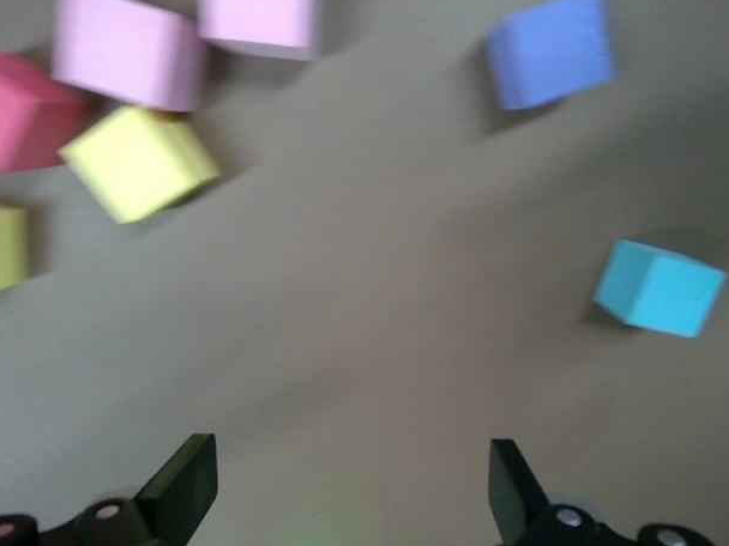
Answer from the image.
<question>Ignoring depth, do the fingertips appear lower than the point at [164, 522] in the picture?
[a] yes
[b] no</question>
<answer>[b]</answer>
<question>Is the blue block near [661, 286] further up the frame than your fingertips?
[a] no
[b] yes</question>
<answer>[b]</answer>
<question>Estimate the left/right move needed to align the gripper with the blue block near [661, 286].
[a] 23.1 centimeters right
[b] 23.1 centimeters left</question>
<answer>[a]</answer>
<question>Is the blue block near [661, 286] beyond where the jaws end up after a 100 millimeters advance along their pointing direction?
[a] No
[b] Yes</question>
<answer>[b]</answer>
